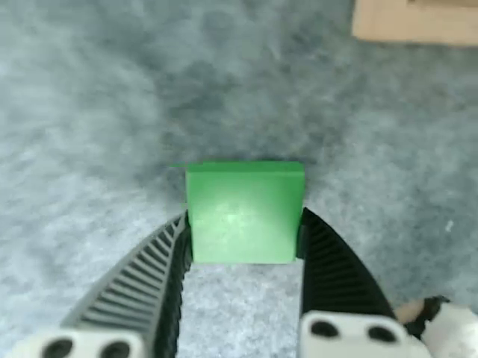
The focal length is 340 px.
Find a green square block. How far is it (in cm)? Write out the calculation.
Pixel: (244, 204)
Opposite edges: (188, 212), (301, 212)
Apparent size = 301 - 188 = 113 px
Actual size ≈ 3.8 cm
Distance = focal length * actual size / apparent size = 340 * 3.8 / 113 = 11.4 cm
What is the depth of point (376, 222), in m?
0.138
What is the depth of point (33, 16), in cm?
8.6
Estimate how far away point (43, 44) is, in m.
0.090
